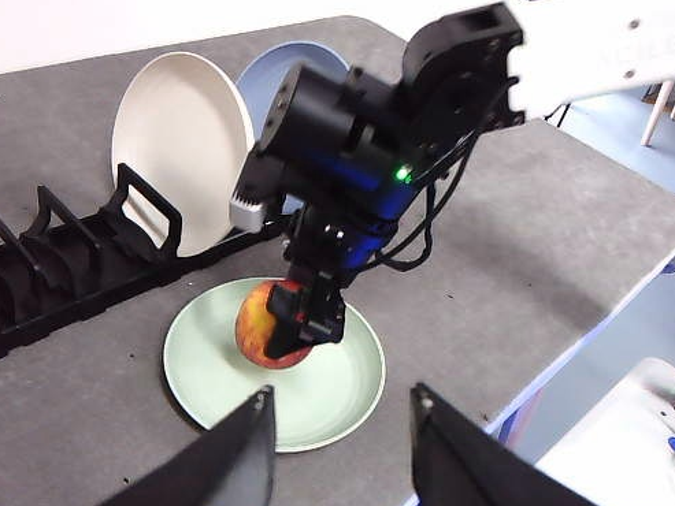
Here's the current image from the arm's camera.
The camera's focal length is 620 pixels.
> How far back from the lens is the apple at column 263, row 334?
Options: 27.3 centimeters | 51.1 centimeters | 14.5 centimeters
51.1 centimeters
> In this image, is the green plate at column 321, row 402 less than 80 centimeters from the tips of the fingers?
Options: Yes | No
Yes
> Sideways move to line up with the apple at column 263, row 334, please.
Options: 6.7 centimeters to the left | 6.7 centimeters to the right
6.7 centimeters to the left
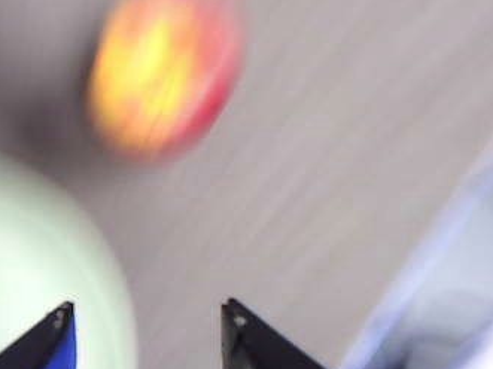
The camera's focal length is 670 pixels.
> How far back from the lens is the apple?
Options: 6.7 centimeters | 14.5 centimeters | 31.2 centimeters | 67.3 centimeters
31.2 centimeters
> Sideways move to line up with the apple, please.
0.5 centimeters to the right
